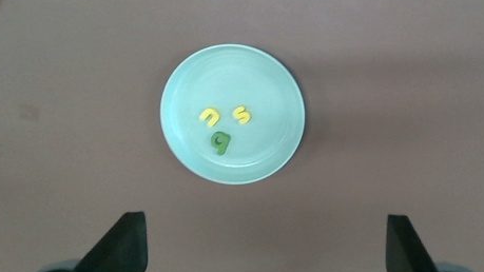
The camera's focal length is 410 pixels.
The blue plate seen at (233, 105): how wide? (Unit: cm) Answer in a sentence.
The width of the blue plate seen at (233, 105) is 19.8 cm.

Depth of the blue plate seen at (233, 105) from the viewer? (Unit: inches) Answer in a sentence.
Along the camera's viewing axis, the blue plate seen at (233, 105) is 22.7 in out.

